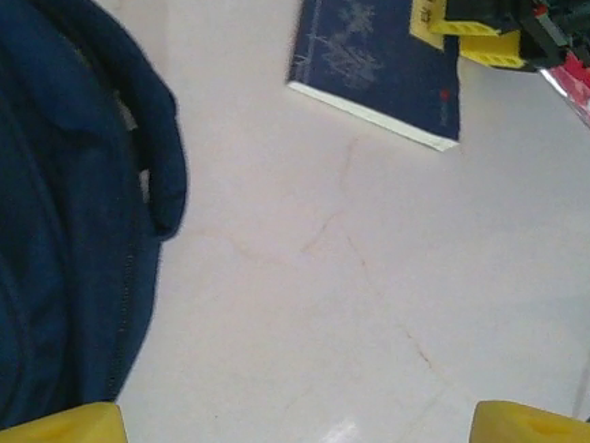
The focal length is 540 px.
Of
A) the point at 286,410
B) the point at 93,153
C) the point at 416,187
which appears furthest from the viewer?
the point at 416,187

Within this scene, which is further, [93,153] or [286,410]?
[286,410]

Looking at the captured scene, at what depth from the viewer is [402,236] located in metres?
0.363

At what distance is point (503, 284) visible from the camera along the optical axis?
1.307 ft

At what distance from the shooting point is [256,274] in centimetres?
30.7

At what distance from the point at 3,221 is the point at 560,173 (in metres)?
0.430

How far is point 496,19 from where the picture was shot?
1.149 ft

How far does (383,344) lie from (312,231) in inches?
3.33

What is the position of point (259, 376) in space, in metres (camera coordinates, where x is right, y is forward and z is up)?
(-0.019, 0.294, -0.086)

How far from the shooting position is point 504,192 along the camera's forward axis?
1.381 ft

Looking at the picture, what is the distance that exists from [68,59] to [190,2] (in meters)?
0.139

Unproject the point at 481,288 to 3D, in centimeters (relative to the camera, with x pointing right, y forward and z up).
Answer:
(13.5, 38.7, -4.8)

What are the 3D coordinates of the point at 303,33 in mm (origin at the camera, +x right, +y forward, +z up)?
(5, 348, 122)

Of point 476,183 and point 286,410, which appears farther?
point 476,183

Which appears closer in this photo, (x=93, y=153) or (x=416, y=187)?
(x=93, y=153)

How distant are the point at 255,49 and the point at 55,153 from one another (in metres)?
0.172

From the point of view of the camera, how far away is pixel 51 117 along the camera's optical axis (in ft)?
0.680

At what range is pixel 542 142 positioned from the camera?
0.456 meters

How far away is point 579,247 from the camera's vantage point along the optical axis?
45.0 cm

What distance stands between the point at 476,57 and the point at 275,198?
8.20 inches

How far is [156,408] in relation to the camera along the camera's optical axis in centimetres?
26.5

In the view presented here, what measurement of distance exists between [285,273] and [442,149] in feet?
0.534

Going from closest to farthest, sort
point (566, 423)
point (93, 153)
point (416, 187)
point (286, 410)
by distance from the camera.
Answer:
point (566, 423)
point (93, 153)
point (286, 410)
point (416, 187)
